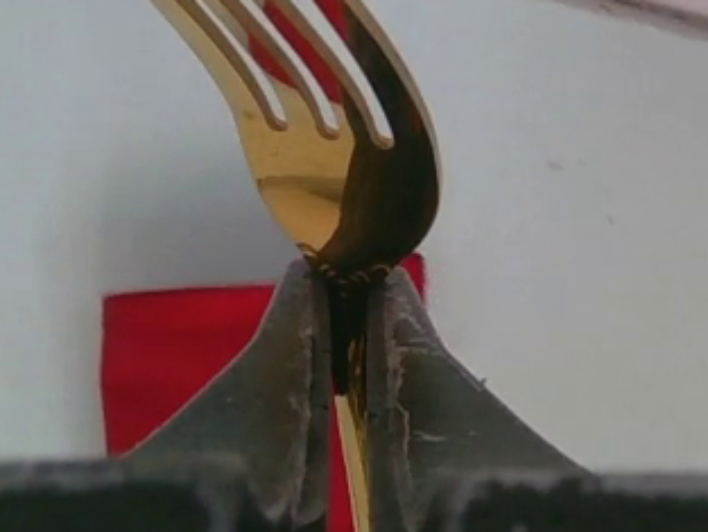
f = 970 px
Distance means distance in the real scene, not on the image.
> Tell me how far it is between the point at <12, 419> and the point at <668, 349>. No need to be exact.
About 203 millimeters, straight-line.
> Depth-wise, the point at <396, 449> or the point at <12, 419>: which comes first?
The point at <396, 449> is in front.
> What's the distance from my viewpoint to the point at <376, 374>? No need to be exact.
Depth: 101 millimeters.
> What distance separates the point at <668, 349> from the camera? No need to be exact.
Close to 316 millimeters.
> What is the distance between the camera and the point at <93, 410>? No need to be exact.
290 millimeters or so.
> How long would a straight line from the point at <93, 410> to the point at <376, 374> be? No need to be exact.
Looks like 208 millimeters.
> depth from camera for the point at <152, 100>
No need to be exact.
Somewhere near 301 millimeters.
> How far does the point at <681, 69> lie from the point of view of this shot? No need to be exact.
It's about 325 millimeters away.
